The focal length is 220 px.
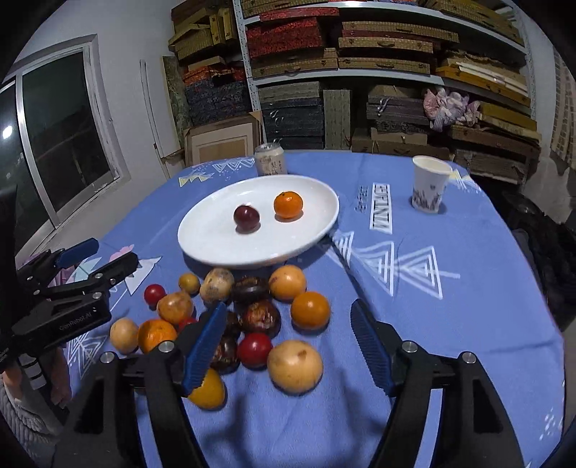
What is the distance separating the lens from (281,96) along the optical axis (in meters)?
1.154

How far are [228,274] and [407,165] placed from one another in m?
0.499

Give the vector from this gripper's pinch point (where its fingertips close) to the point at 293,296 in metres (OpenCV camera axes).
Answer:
(0.003, 0.016, 0.098)

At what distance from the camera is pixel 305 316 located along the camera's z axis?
192 mm

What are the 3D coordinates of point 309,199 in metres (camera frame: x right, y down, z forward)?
(0.035, -0.080, 0.377)

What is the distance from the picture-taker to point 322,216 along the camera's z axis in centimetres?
32.9

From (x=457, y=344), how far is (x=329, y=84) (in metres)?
1.440

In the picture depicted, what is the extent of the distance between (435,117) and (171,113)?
1.745 metres

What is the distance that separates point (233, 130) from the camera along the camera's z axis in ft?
4.194

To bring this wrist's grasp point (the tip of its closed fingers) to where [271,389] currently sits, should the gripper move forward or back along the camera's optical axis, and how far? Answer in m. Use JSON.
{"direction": "forward", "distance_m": 0.033}

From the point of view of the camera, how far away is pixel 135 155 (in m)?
1.126

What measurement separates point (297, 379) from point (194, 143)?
1674 millimetres

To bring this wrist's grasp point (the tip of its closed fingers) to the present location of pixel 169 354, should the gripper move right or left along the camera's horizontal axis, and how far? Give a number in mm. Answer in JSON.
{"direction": "left", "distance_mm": 45}

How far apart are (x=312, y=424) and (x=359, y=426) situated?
0.038m

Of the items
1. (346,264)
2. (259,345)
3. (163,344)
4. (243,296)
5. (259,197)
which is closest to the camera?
(163,344)

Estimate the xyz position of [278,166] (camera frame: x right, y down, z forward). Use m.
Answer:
(-0.022, -0.163, 0.435)

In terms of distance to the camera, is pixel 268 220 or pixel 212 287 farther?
pixel 268 220

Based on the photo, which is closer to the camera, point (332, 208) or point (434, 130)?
point (332, 208)

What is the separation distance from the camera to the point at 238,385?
167 millimetres

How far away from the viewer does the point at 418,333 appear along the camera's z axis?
6.90 inches

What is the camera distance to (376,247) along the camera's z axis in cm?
27.9

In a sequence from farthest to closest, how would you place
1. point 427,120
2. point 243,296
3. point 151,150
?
point 151,150
point 427,120
point 243,296

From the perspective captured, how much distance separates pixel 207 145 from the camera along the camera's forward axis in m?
1.376

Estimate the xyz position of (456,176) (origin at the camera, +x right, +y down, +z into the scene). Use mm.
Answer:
(402, -166, 400)

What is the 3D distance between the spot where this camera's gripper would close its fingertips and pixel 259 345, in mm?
71

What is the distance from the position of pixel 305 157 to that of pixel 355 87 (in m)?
0.950

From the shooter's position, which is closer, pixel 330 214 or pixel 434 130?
pixel 330 214
